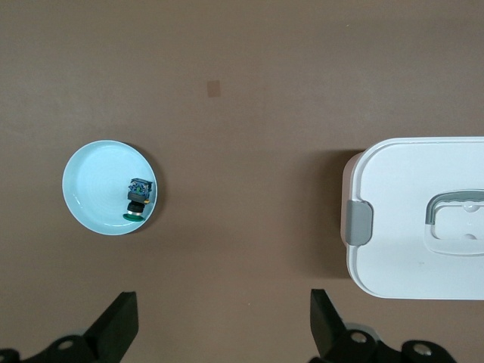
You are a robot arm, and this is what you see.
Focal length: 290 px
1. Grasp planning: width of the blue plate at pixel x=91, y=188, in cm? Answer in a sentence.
Side to side, the width of the blue plate at pixel x=91, y=188 is about 18.7 cm.
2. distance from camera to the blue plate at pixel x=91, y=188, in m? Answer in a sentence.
Seen from the camera, the blue plate at pixel x=91, y=188 lies at a depth of 0.578 m.
